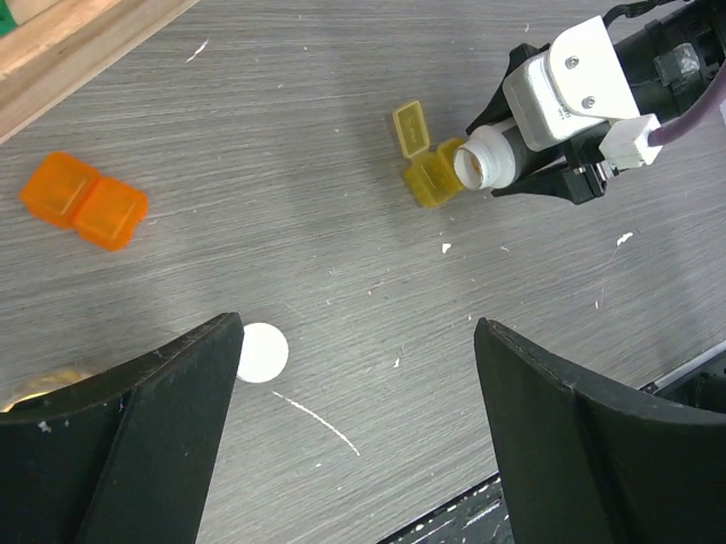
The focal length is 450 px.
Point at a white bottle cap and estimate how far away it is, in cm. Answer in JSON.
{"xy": [263, 359], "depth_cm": 29.0}
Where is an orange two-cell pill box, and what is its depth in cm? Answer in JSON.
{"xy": [66, 193], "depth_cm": 24.8}
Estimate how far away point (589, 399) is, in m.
0.079
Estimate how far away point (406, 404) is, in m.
0.340
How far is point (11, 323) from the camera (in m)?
0.247
